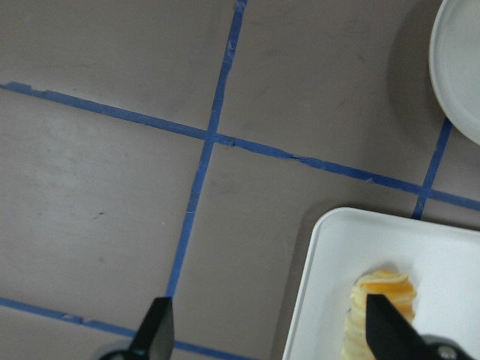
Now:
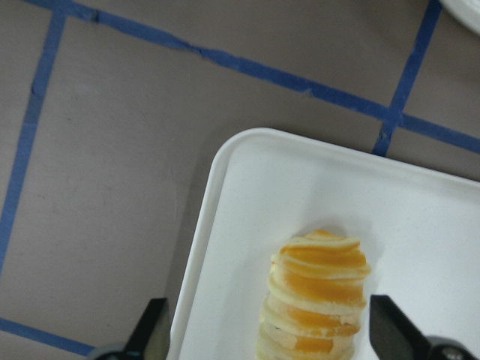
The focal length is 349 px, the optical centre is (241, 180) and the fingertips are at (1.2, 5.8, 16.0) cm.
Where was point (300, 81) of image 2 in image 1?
[364, 173]
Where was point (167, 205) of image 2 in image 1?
[280, 258]
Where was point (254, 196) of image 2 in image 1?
[338, 249]
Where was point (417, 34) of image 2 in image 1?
[438, 139]
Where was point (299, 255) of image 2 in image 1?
[373, 288]
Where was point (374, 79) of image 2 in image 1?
[412, 169]
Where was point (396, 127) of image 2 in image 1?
[427, 198]
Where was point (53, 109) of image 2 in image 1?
[206, 201]
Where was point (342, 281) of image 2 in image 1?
[401, 302]
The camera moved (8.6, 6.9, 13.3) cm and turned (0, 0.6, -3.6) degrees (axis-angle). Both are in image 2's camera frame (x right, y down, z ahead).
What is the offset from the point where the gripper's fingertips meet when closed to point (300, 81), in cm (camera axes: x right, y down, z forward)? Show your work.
Same point in image 1: (364, 173)
Lens distortion: small
Without the rotation = (364, 173) rotated by (0, -0.6, 3.6) degrees = (360, 181)
Shift in y = 181 − 81 = 100 px
Pixels from centre = 181 − 180 = 1 px
Depth = (focal length × move down − pixels from centre × move ahead) / shift = (349 × 6.9 − 1 × 13.3) / 100 = (2408.1 − 13.3) / 100 = 2394.8 / 100 = 23.9 cm
Right of the camera = (x − centre x) × depth / focal length = (300 − 241) × 23.9 / 349 = 4.0 cm
Down from the camera = (y − centre y) × depth / focal length = (81 − 180) × 23.9 / 349 = -6.8 cm
From the fingertips = (right, down, depth) − fingertips = (4.0, -6.8, 23.9) − (1.2, 5.8, 16.0) = (2.8, -12.6, 7.9) cm
Is that point where the fingertips would close? no
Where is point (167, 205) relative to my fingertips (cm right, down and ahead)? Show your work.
Same point in image 1: (280, 258)
Lens distortion: small
Without the rotation = (280, 258) rotated by (0, -0.6, 3.6) degrees = (271, 260)
Shift in x = 271 − 167 = 104 px
Pixels from centre = 271 − 241 = 30 px
Depth = (focal length × move right − pixels from centre × move ahead) / shift = (349 × 8.6 − 30 × 13.3) / 104 = (3001.4 − 399) / 104 = 2602.4 / 104 = 25.0 cm
Right of the camera = (x − centre x) × depth / focal length = (167 − 241) × 25.0 / 349 = -5.3 cm
Down from the camera = (y − centre y) × depth / focal length = (205 − 180) × 25.0 / 349 = 1.8 cm
From the fingertips = (right, down, depth) − fingertips = (-5.3, 1.8, 25.0) − (1.2, 5.8, 16.0) = (-6.5, -4.0, 9.0) cm
Is that point where the fingertips would close? no
